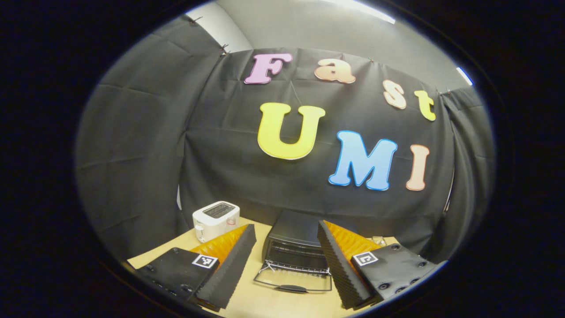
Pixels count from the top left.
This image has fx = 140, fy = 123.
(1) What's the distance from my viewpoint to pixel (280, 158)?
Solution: 70.4 centimetres
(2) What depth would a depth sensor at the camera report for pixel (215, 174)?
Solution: 77.9 centimetres
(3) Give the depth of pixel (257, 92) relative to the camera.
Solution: 70.7 centimetres
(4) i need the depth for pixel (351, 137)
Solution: 63.6 centimetres
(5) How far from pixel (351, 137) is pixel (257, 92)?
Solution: 58.4 centimetres
